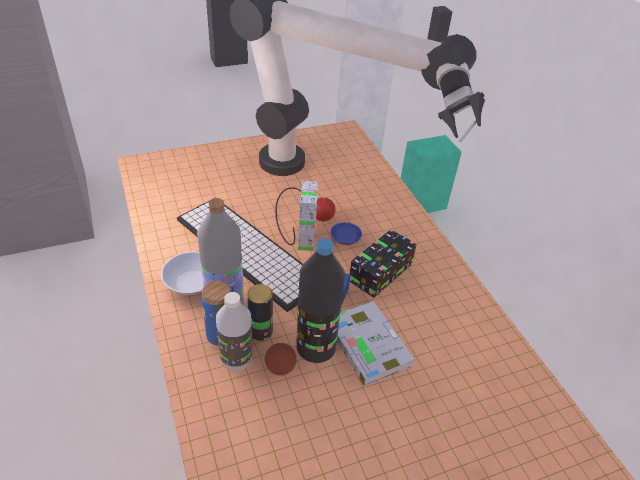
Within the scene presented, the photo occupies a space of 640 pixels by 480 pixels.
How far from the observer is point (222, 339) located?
1154 millimetres

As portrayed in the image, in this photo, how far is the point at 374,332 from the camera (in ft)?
4.197

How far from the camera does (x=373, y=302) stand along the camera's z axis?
4.409 ft

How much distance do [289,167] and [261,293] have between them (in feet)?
1.968

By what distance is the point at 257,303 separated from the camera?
118.7cm

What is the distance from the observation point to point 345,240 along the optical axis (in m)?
1.525

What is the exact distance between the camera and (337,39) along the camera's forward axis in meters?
1.471

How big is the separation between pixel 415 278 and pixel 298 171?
51.7 centimetres

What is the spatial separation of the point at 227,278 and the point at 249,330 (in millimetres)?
129

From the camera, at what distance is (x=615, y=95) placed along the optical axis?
13.160 ft

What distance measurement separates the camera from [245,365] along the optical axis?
1.217 metres

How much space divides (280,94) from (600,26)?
173.03 inches

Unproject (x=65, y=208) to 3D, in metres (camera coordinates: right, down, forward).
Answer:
(-1.110, -0.137, 2.521)

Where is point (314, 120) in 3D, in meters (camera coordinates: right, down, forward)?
(-0.034, -0.734, 3.551)

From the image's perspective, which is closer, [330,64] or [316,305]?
[316,305]

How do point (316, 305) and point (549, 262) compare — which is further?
point (549, 262)

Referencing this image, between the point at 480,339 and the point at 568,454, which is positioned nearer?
the point at 568,454

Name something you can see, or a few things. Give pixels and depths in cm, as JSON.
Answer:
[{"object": "bottle", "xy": [221, 248], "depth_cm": 115.6}]
